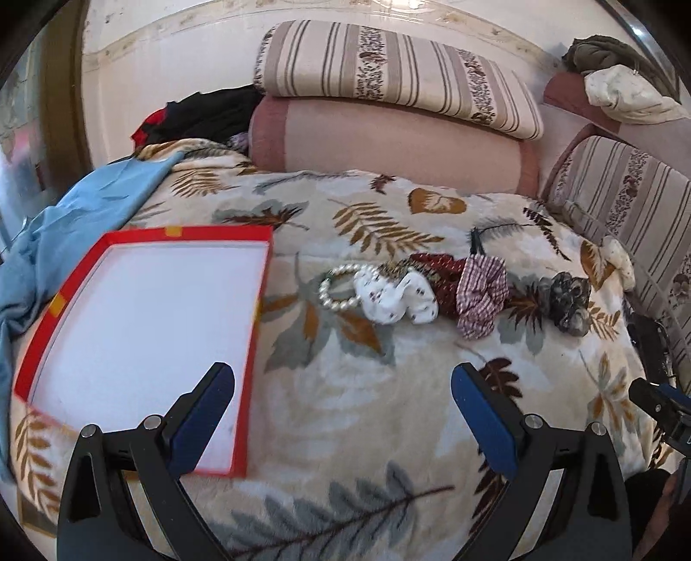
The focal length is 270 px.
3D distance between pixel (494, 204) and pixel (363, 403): 21.9 inches
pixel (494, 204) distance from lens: 20.8 inches
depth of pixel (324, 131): 21.1 inches
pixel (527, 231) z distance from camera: 17.5 inches
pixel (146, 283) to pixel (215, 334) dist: 4.8 inches
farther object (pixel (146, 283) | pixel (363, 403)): pixel (146, 283)
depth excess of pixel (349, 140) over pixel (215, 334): 13.2 inches
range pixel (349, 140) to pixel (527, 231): 17.5 inches
